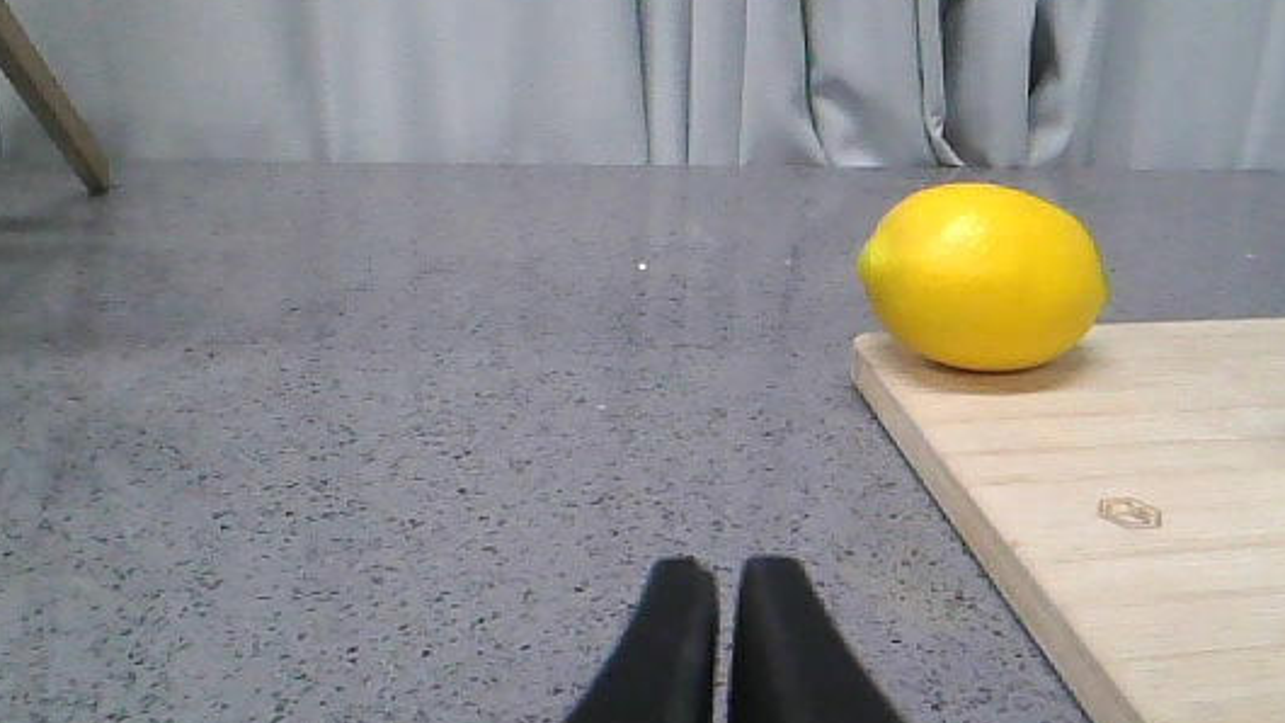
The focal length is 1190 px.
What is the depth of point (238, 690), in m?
0.28
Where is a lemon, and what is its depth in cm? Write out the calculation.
Pixel: (983, 277)
Endpoints: (861, 276), (1104, 276)
Apparent size = 1104 - 861 = 243 px
Real size ≈ 8.1 cm
Depth = focal length * real size / apparent size = 1190 * 8.1 / 243 = 39.7 cm
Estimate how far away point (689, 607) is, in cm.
10.1
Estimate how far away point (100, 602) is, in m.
0.31
